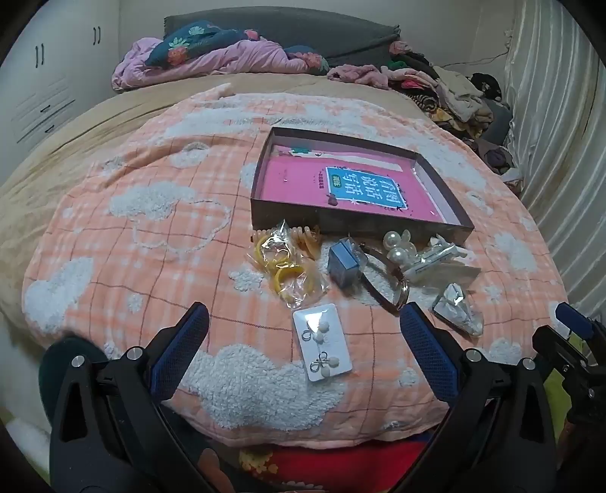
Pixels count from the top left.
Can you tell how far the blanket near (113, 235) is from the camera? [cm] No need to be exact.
22 cm from the camera.
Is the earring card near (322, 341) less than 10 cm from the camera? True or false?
False
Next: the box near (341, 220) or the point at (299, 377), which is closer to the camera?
The point at (299, 377) is the nearer one.
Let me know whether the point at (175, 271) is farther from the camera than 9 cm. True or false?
True
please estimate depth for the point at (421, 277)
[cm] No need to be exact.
24 cm.
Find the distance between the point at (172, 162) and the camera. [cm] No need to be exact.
35 cm or so.
